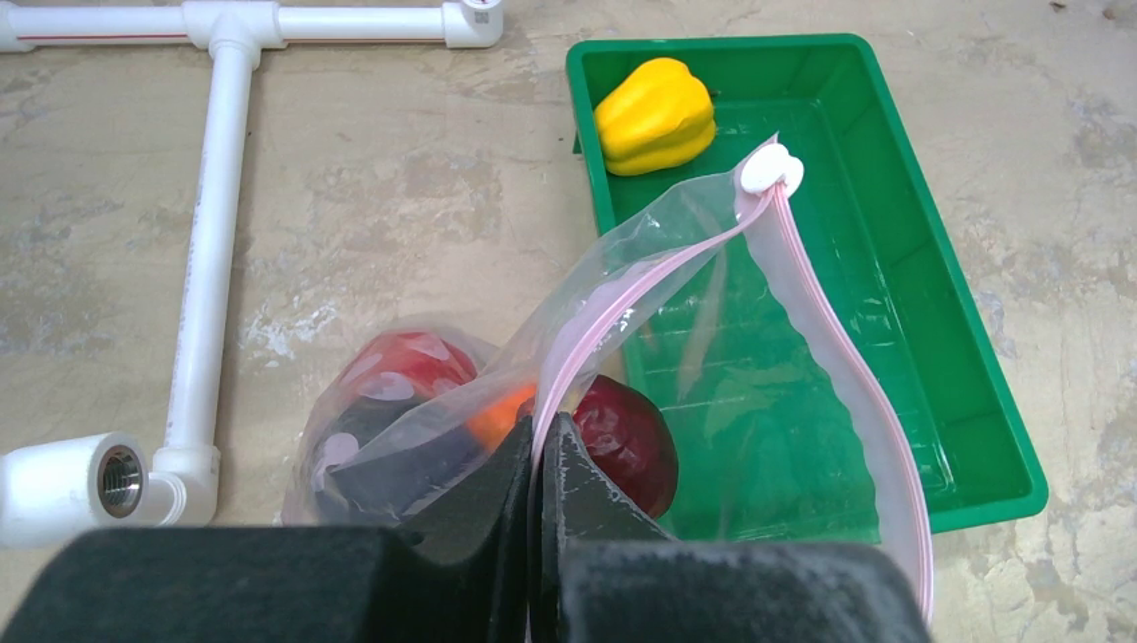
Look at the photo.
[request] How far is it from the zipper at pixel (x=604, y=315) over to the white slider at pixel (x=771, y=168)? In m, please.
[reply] about 0.064 metres
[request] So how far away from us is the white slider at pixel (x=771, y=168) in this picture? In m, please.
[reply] about 0.159 metres
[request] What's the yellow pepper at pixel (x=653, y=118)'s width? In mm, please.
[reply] about 83 millimetres
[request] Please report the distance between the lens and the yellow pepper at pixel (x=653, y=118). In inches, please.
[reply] about 16.0 inches
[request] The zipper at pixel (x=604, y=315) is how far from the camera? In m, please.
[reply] about 0.145 metres
